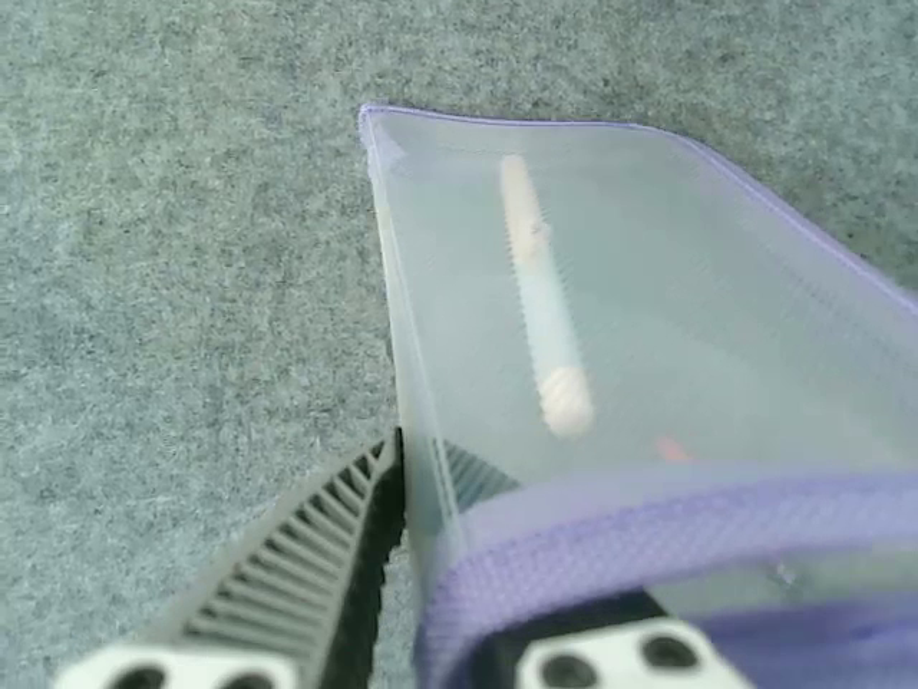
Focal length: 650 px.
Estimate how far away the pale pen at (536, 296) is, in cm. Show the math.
Actual span ≈ 1.6 cm
Edges: (520, 301), (562, 290)
Apparent span = √((562 − 520)² + (301 − 290)²) = 43 px
Depth = focal length × actual span / apparent span = 650 × 1.6 / 43 = 24.2 cm
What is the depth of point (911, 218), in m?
0.270
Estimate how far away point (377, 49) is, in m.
0.262
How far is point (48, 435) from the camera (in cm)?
25.2
